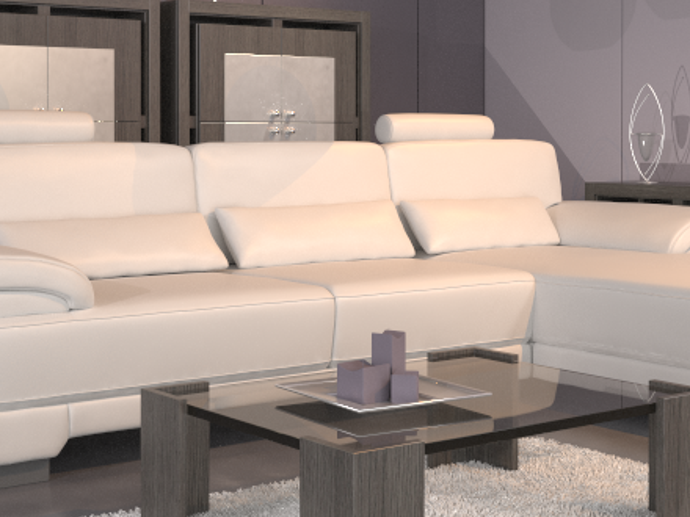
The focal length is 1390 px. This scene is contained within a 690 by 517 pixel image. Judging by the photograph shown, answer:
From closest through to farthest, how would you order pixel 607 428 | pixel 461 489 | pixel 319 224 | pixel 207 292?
1. pixel 461 489
2. pixel 207 292
3. pixel 607 428
4. pixel 319 224

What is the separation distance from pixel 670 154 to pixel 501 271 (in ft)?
9.65

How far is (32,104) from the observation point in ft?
18.4

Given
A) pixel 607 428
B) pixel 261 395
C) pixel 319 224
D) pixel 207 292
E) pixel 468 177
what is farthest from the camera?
pixel 468 177

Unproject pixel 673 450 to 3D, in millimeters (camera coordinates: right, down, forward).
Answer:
(637, 370, 2737)

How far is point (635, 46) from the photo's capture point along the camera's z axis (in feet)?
22.3

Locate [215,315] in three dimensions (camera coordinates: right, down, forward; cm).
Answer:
(-31, 14, 338)

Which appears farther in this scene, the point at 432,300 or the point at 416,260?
the point at 416,260

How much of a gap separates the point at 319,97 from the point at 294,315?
10.2ft

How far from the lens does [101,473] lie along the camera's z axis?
3.28 metres

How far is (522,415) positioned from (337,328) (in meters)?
1.08

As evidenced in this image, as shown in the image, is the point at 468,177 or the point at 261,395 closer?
the point at 261,395

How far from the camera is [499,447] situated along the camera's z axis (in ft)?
10.8

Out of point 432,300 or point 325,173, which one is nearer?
point 432,300

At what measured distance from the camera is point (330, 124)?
653cm

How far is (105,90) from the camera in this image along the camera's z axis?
581 cm

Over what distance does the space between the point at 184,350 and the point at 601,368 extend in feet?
3.99

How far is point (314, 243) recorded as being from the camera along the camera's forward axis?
418 centimetres

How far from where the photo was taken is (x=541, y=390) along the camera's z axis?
2.85 meters

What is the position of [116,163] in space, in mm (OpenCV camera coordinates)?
(-652, -272, 3957)

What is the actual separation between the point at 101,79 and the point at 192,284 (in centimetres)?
245

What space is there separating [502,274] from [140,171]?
3.55 feet

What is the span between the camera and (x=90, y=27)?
5.75 m
